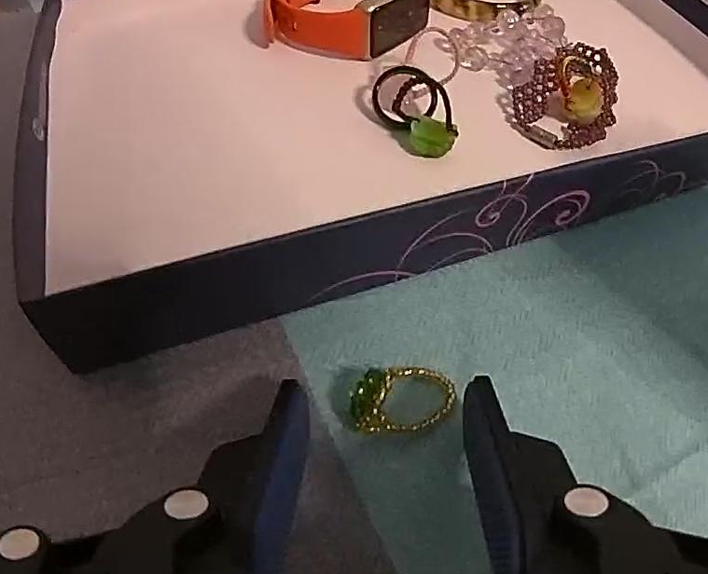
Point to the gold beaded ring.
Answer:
(406, 400)

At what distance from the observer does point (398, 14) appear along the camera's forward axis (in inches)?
8.09

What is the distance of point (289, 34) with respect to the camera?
0.684ft

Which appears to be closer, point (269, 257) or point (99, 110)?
point (269, 257)

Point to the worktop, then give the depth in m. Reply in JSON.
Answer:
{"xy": [567, 358], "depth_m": 0.142}

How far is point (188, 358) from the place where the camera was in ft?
0.454

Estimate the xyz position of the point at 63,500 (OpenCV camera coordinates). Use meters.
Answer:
(-0.067, 0.050, 0.114)

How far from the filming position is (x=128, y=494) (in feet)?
0.383

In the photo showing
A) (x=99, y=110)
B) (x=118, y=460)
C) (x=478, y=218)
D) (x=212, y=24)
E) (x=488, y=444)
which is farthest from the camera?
(x=212, y=24)

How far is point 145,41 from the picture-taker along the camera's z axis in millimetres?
217

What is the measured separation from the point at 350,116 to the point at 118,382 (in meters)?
0.117

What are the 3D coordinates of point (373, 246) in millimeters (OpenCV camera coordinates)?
(5, -10, 136)

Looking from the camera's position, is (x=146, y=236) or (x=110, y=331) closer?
(x=110, y=331)

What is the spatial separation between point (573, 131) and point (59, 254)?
6.95 inches

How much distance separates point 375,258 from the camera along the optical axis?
140mm

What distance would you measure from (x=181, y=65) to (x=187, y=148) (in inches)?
2.03

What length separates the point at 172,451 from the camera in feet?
0.407

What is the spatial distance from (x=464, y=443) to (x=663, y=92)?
193 mm

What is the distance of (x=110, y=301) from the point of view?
4.56 inches
